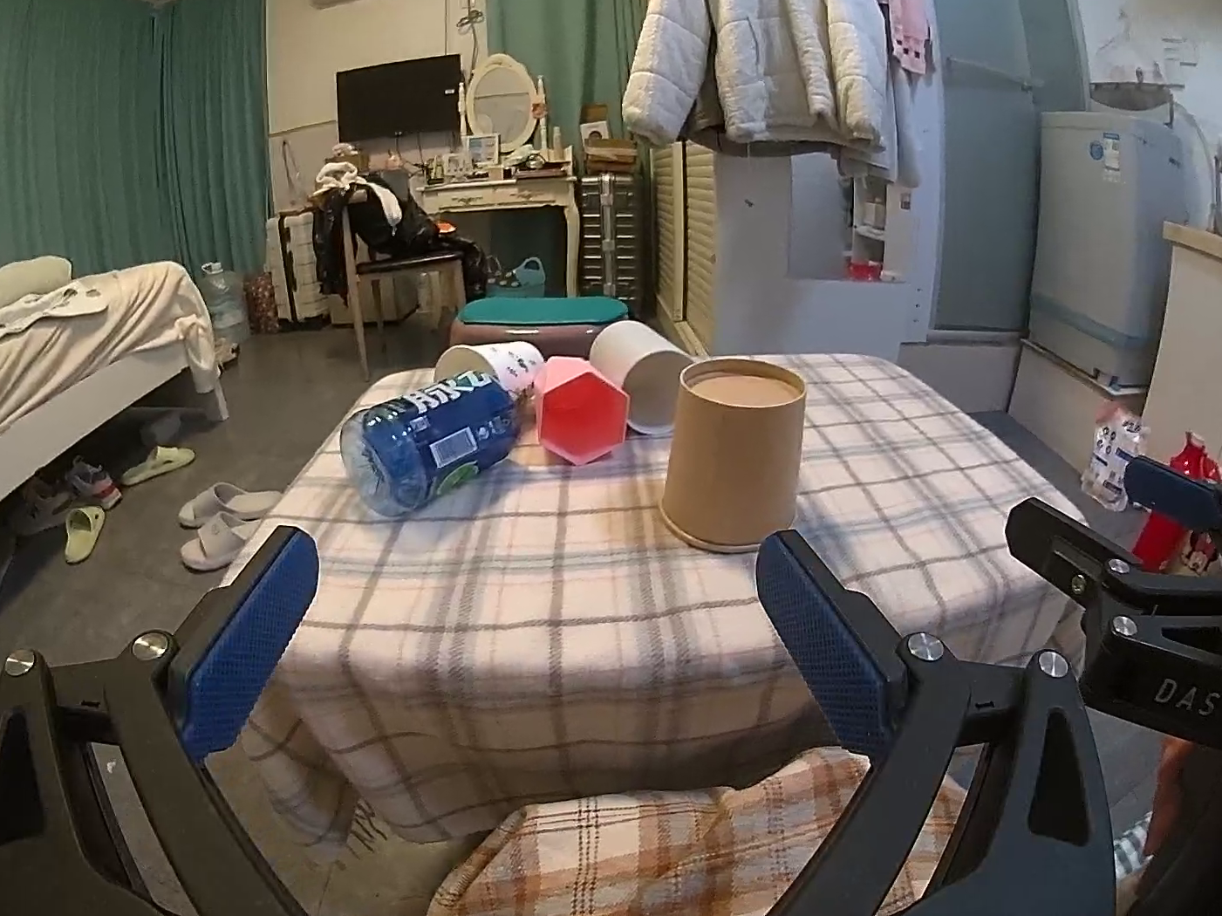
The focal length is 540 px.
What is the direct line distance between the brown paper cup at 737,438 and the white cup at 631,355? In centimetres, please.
16.1 cm
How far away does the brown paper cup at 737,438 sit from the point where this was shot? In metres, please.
0.260 m
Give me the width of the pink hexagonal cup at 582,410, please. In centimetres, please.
6.5 cm
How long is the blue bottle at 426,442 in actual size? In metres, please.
0.120 m
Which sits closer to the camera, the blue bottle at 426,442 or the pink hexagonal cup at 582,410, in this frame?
the blue bottle
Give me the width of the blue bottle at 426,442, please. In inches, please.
2.6 in
